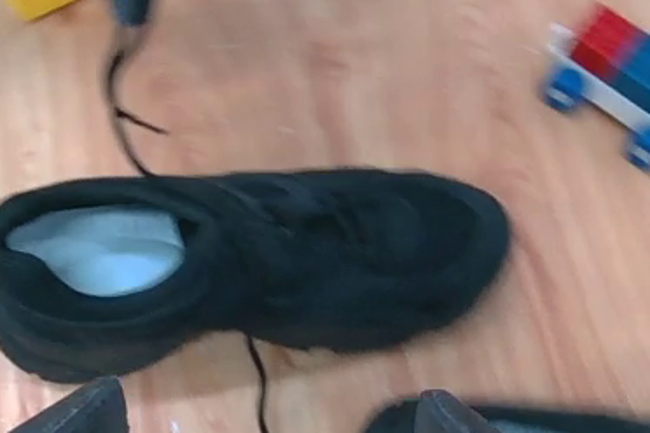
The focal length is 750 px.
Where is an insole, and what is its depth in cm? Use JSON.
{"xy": [112, 248], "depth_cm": 38.5}
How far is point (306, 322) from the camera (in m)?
0.38
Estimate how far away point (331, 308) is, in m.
0.37
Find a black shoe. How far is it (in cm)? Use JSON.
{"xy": [339, 261], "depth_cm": 35.7}
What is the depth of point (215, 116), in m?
0.47
